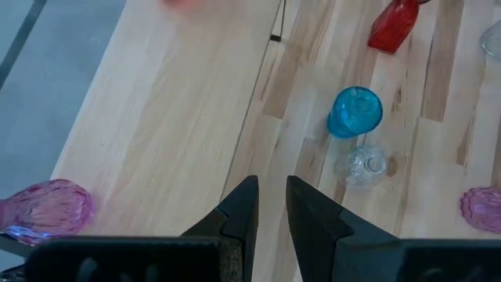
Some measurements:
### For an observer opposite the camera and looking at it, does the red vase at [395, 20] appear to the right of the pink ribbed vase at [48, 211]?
No

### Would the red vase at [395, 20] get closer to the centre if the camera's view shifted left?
No

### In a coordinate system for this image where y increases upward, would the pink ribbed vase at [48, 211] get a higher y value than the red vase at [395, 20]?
No

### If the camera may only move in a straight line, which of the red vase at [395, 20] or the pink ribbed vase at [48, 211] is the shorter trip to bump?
The pink ribbed vase

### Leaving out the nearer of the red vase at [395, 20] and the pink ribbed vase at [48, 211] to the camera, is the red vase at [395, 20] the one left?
Yes

